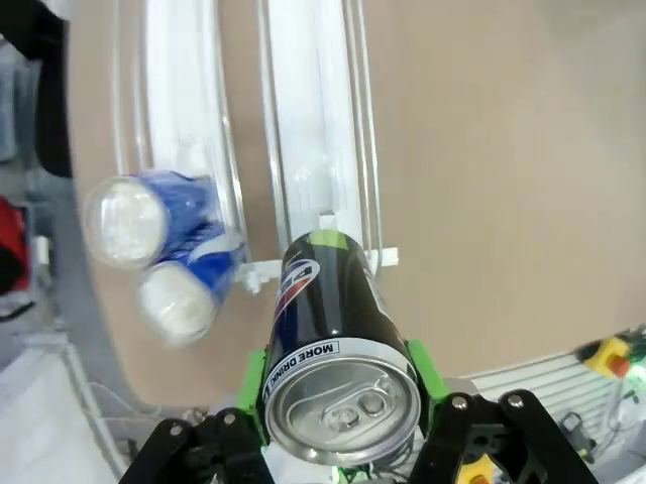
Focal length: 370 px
Give an estimate of the distance between pixel x=266, y=307 and pixel x=249, y=410. (in m) Round it.
My estimate is 0.25 m.
Give an estimate of the distance between pixel x=207, y=86 and pixel x=147, y=285. (in m) Round it.
My estimate is 0.19 m.
Give an estimate of the distance between pixel x=562, y=154 and pixel x=67, y=261. (in m) Round it.
My estimate is 1.56 m.
Given pixel x=249, y=410 and pixel x=207, y=86, return the one farther from the camera.
Pixel x=207, y=86 is more distant.
Tell me the distance from the camera to pixel x=147, y=285. (in m) Round it.
I'd say 0.20 m.
At what distance from the camera does pixel x=67, y=261 appear? (in m) Round it.
Around 1.21 m.
